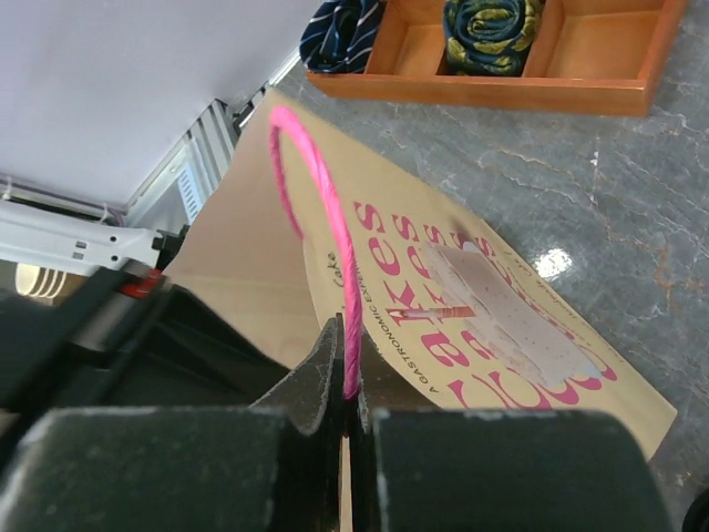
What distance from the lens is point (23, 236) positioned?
1.224ft

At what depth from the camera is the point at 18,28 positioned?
1.671 feet

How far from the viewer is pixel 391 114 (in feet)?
1.59

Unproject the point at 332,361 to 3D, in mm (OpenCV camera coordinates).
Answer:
(-5, 22, 102)

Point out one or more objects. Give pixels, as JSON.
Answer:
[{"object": "printed bag", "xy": [499, 333]}]

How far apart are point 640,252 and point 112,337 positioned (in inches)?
14.03

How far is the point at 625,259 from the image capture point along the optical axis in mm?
335

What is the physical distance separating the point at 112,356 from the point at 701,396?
361 millimetres

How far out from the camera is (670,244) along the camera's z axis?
12.59 inches

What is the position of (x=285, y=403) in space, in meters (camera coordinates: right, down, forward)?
(-0.012, 0.025, 0.078)

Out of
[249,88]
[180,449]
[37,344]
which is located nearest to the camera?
[180,449]

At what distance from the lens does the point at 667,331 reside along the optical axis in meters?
0.31

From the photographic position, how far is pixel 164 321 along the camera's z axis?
17.3 cm

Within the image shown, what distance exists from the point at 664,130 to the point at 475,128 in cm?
15.5

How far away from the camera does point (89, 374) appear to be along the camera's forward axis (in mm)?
137

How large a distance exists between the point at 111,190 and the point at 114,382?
2.404ft

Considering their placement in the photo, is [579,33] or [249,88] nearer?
[579,33]

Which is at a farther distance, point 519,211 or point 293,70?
point 293,70
